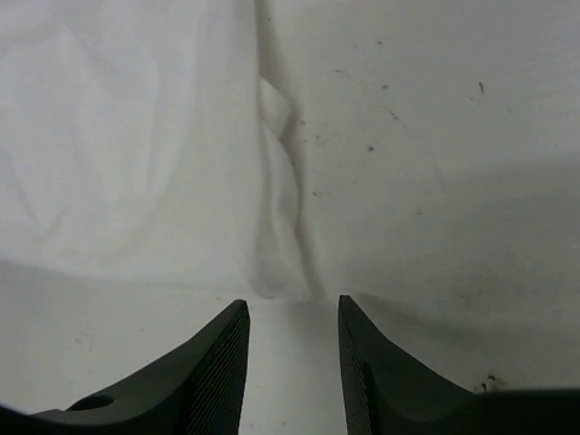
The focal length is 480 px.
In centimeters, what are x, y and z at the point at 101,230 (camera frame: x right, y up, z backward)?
(-9.7, -0.7, -25.2)

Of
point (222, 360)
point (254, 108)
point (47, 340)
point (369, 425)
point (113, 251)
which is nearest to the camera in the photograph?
point (369, 425)

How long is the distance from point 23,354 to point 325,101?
12.33 inches

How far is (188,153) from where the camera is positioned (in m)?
0.198

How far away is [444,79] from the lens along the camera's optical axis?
12.6cm

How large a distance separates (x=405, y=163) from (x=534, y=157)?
34 millimetres

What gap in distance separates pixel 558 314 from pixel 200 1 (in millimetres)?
158

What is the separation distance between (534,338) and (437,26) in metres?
0.084

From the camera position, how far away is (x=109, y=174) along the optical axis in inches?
9.41

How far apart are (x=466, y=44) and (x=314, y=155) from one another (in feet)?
0.183

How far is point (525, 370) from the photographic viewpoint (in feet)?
0.394

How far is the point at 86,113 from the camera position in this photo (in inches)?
9.69

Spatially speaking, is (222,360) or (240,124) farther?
(240,124)

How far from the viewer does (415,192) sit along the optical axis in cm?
13.5

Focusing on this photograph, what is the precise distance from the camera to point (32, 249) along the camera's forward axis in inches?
12.27

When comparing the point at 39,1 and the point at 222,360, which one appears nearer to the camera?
the point at 222,360

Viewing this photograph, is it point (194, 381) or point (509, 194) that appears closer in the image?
point (194, 381)

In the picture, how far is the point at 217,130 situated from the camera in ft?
0.606

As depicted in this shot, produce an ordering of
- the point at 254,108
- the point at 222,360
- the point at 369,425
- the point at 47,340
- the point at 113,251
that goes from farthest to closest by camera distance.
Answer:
the point at 47,340
the point at 113,251
the point at 254,108
the point at 222,360
the point at 369,425

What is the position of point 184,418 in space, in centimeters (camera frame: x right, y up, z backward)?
(-1.7, -3.3, -7.8)

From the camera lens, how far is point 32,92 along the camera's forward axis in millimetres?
281

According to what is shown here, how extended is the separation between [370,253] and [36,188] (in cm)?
23.3

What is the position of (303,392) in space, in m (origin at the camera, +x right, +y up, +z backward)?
(0.005, -0.064, -0.172)
